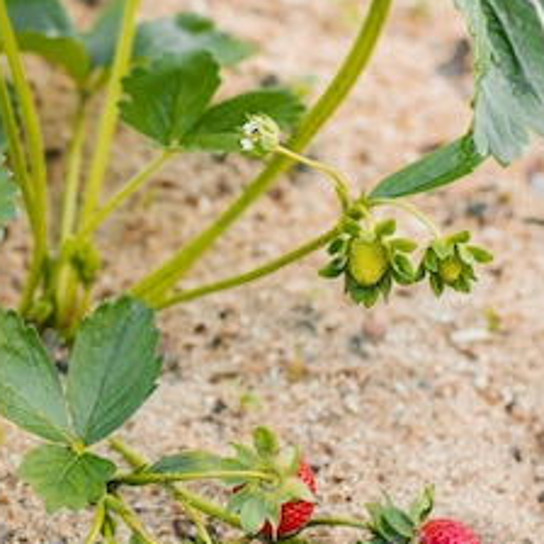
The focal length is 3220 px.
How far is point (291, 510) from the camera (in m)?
0.846
